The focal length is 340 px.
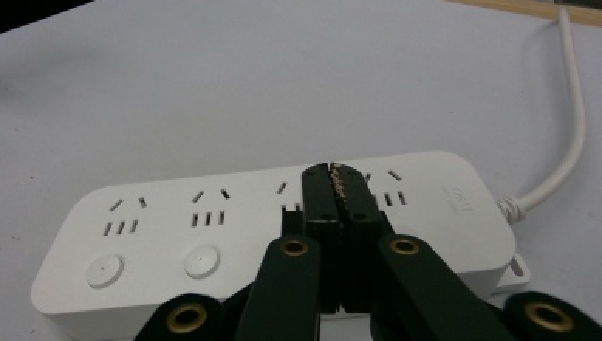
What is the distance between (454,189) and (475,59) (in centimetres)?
18.7

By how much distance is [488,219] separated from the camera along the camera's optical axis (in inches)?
5.59

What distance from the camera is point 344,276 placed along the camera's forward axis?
77 millimetres

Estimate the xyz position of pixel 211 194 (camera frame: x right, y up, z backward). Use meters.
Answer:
(-0.044, -0.012, -0.163)

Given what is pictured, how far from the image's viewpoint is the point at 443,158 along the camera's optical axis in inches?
6.61

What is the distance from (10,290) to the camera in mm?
170

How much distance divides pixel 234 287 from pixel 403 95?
19.7 cm

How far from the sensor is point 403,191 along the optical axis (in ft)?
0.511

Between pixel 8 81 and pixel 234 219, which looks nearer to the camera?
pixel 234 219

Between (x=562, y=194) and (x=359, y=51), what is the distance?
199mm

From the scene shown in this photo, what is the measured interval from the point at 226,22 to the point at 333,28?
0.130 metres

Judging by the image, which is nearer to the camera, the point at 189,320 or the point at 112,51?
the point at 189,320

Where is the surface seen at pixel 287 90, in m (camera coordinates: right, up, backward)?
(-0.012, 0.066, -0.278)

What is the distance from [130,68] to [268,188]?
25.0 centimetres

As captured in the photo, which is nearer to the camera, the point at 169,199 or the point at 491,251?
the point at 491,251

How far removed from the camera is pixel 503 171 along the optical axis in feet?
0.653

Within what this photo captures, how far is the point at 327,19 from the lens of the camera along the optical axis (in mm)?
370

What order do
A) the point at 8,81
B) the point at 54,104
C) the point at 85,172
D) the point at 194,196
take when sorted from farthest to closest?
the point at 8,81
the point at 54,104
the point at 85,172
the point at 194,196

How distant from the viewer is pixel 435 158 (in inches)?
6.63

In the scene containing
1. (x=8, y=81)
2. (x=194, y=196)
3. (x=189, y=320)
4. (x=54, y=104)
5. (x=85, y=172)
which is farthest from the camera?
(x=8, y=81)

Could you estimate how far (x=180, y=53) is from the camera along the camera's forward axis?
344mm

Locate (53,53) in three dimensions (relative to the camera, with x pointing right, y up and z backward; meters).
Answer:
(-0.279, 0.132, -0.371)

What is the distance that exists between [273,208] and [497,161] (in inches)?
5.64
